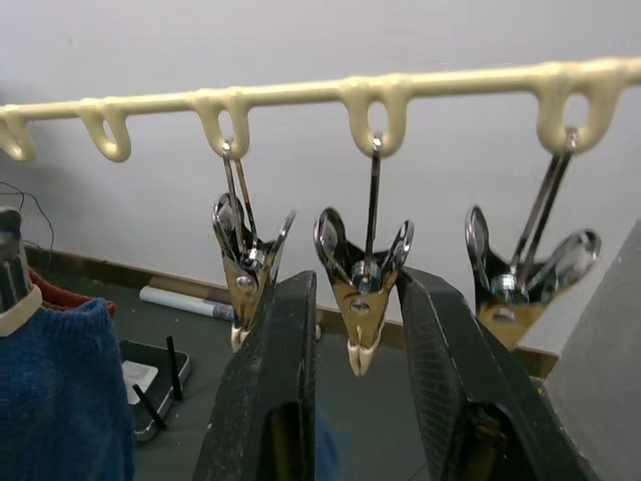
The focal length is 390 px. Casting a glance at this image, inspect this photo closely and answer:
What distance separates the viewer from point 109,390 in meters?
0.21

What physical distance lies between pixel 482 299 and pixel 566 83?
65 millimetres

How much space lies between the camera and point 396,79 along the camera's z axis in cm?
10.7

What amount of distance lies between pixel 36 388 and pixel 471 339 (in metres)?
0.18

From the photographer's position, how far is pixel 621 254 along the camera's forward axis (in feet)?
2.69

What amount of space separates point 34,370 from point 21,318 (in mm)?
23

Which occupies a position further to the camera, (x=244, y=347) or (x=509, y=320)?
(x=509, y=320)

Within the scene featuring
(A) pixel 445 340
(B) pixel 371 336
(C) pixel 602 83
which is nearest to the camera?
(A) pixel 445 340

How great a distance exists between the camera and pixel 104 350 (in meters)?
0.20

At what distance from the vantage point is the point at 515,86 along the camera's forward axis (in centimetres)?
10.2

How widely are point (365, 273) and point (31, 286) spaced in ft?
0.49

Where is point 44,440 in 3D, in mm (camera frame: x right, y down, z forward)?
(-118, 85, 165)

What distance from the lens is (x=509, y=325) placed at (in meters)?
0.13

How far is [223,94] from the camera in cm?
12.1

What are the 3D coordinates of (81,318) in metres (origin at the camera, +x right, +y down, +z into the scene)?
(-0.112, 0.037, 0.182)

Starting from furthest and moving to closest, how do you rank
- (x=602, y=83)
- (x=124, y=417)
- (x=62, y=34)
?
1. (x=62, y=34)
2. (x=124, y=417)
3. (x=602, y=83)

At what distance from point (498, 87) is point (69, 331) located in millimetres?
195

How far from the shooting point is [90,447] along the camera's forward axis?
0.19m

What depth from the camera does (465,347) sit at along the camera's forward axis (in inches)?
2.67

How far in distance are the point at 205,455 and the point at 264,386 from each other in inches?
0.49

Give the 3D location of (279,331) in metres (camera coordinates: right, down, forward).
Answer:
(-0.008, 0.017, 0.072)

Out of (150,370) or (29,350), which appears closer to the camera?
(29,350)

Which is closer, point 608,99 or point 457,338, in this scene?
point 457,338
